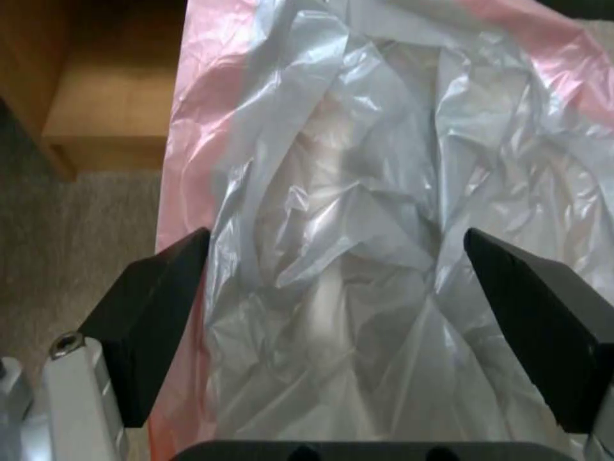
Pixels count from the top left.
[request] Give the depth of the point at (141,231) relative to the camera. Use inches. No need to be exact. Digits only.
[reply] 16
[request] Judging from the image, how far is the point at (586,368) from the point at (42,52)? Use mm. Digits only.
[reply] 505
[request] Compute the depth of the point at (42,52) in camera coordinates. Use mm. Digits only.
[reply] 360
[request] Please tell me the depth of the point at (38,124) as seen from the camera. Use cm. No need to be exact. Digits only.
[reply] 36
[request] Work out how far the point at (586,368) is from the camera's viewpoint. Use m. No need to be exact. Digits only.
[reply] 0.07
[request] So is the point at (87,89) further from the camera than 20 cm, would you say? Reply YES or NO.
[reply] YES
